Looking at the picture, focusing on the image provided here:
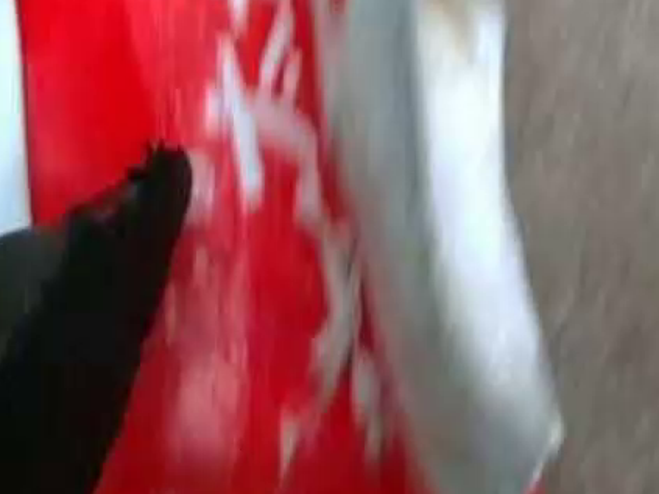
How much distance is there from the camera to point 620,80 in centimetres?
17.8

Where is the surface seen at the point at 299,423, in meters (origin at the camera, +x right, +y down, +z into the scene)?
(-0.004, 0.022, 0.133)

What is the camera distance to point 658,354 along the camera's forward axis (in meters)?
0.168

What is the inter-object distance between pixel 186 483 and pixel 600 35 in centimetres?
12.3

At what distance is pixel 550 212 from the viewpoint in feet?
0.556

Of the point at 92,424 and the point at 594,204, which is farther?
the point at 594,204

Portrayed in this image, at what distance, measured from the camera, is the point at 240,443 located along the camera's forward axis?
0.132 m

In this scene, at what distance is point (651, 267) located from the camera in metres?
0.171

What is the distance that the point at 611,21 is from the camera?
0.592ft

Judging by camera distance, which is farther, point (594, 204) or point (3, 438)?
point (594, 204)

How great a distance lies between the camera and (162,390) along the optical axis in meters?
0.133

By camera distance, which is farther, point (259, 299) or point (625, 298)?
point (625, 298)

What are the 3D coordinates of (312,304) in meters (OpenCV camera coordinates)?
(-0.002, 0.007, 0.134)

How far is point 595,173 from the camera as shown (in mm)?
173

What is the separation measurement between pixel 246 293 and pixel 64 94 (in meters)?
0.040

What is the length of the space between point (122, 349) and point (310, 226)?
38 mm

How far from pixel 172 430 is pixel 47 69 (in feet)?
0.167
